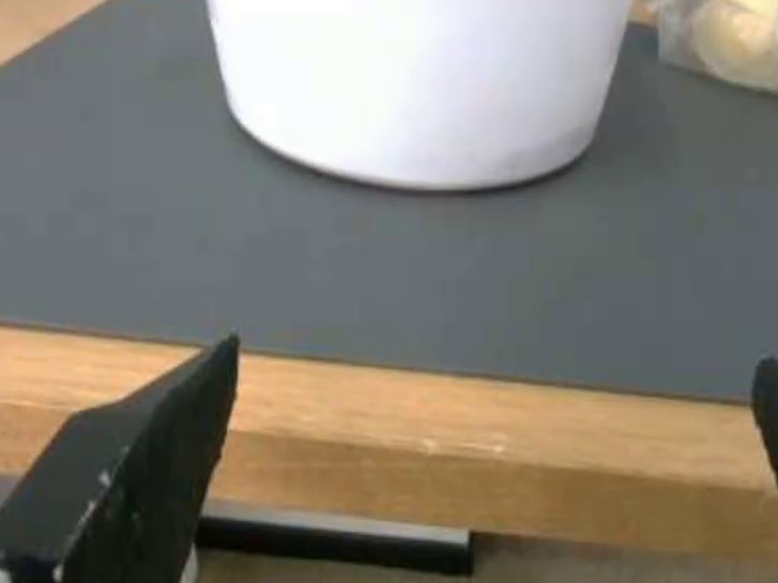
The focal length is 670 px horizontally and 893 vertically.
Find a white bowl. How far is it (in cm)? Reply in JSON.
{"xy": [416, 35], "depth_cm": 23.7}
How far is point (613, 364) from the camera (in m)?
0.210
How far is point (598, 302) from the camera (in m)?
0.233
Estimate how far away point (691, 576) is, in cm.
122.5
